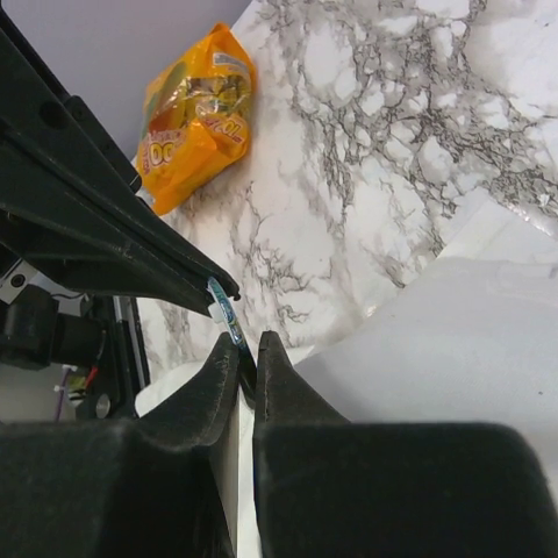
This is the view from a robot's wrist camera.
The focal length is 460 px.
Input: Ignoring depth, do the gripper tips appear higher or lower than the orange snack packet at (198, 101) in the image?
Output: Lower
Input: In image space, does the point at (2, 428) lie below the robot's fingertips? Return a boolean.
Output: True
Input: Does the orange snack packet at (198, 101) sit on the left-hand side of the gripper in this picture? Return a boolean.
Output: True
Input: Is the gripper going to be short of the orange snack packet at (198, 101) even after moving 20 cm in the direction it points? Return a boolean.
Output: True
